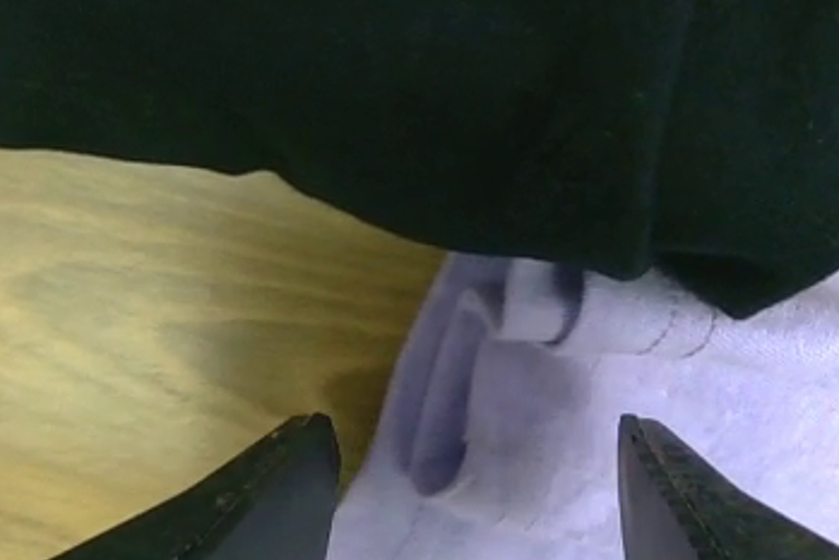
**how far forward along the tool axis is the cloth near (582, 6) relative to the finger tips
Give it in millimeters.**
Close to 7 mm.

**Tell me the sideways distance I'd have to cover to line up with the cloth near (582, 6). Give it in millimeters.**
Probably 13 mm right.

